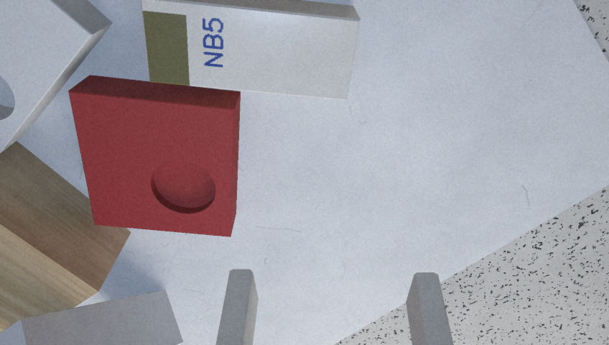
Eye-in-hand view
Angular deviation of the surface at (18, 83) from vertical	90 deg
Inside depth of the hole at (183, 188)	0.5 centimeters
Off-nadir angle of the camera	32 deg
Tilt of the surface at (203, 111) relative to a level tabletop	0 deg
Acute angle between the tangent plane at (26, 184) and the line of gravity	0 deg
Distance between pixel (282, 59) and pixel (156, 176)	9.6 centimeters
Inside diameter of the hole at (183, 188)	3.3 centimeters
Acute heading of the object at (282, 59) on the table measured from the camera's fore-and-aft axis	84 deg
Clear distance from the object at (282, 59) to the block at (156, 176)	1.1 centimeters
